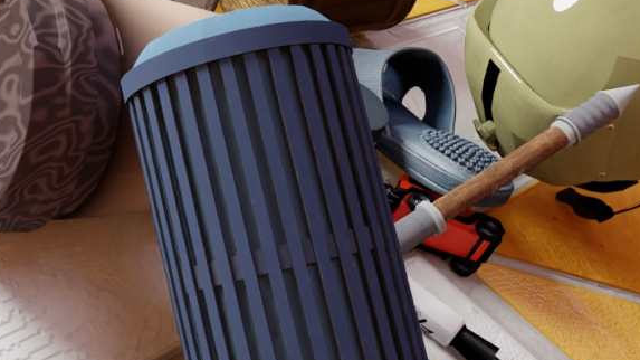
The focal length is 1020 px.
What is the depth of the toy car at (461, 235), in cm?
81.5
